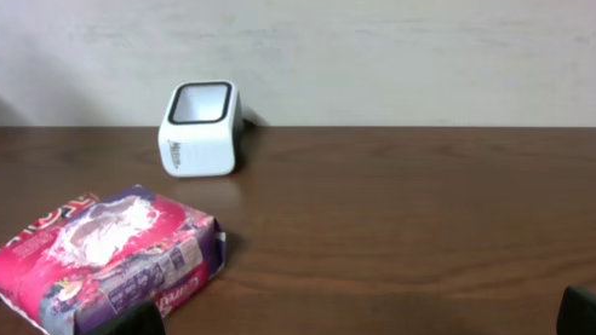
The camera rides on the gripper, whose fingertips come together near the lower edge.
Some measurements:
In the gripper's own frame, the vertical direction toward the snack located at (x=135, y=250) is down.
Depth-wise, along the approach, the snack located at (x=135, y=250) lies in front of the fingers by 16.5 centimeters.
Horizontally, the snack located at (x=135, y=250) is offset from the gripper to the left.
